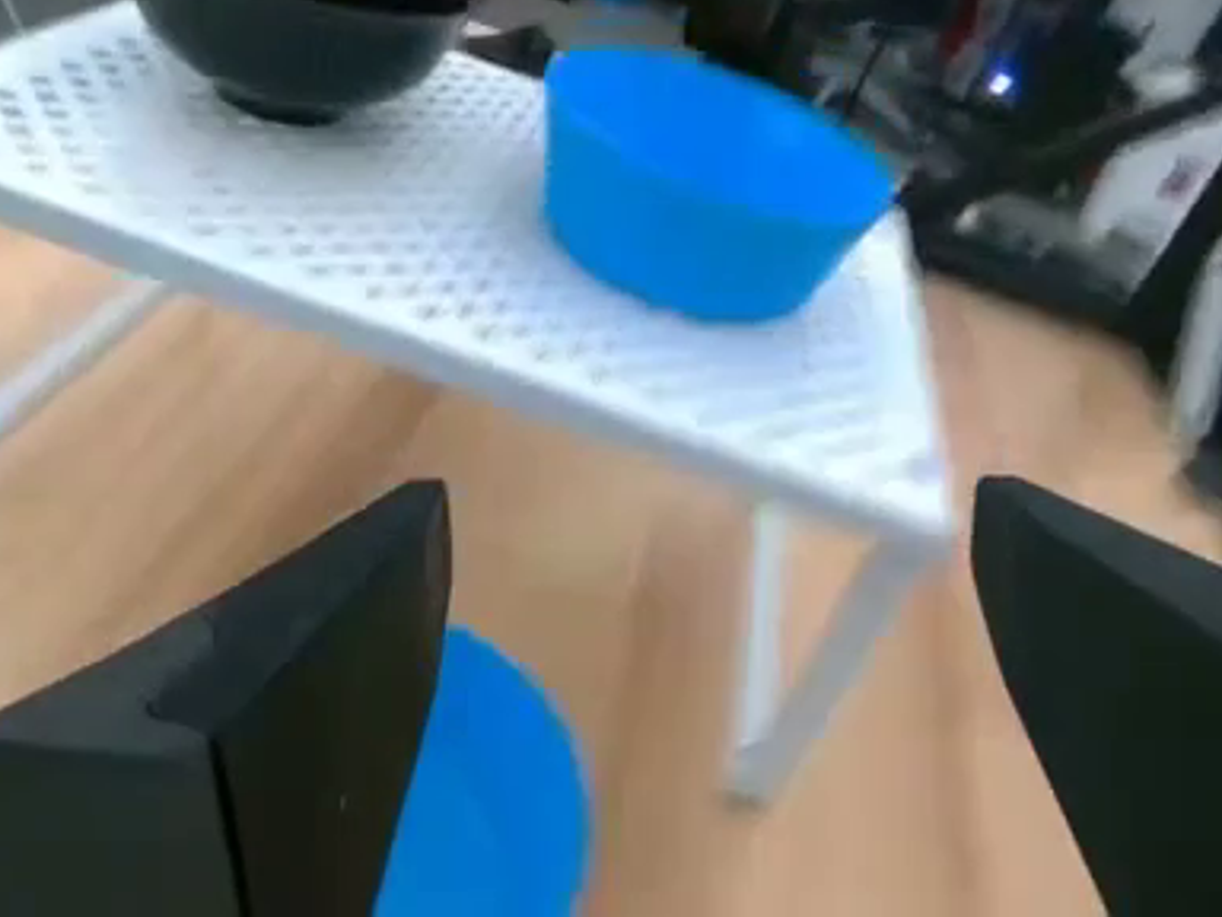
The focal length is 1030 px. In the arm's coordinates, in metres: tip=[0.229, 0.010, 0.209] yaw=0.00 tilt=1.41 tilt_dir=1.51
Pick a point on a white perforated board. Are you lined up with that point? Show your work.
White perforated board: at (354, 230)
Where the gripper would land if lowered straight down: below the image
Gap right in the image ≈ -0.069 m
Gap up in the image ≈ 0.190 m
Image right, in the arm's axes = (cos(yaw), sin(yaw)) = (cos(0.00), sin(0.00)) = (1.000, 0.000)
Image up, in the arm's axes = (-sin(yaw), cos(yaw)) = (0.000, 1.000)
Move = gap right · image right + gap up · image up = -0.069 · (1.000, 0.000) + 0.190 · (0.000, 1.000) = (-0.069, 0.190) m
New position = tip + move = (0.229, 0.010) + (-0.069, 0.190) = (0.160, 0.200) m
Length of the move = √((-0.069)² + 0.190²) = 0.202 m
Lined up (within 0.02 m)? 0.202 ≥ 0.02, so no
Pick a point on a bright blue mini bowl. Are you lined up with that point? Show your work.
Bright blue mini bowl: at (708, 151)
Where the gripper would land if lowered straight down: below the image
Gap right in the image ≈ 0.036 m
Gap up in the image ≈ 0.285 m
Image right, in the arm's axes = (cos(yaw), sin(yaw)) = (cos(0.00), sin(0.00)) = (1.000, 0.000)
Image up, in the arm's axes = (-sin(yaw), cos(yaw)) = (0.000, 1.000)
Move = gap right · image right + gap up · image up = 0.036 · (1.000, 0.000) + 0.285 · (0.000, 1.000) = (0.036, 0.285) m
New position = tip + move = (0.229, 0.010) + (0.036, 0.285) = (0.265, 0.295) m
Length of the move = √(0.036² + 0.285²) = 0.287 m
Lined up (within 0.02 m)? 0.287 ≥ 0.02, so no
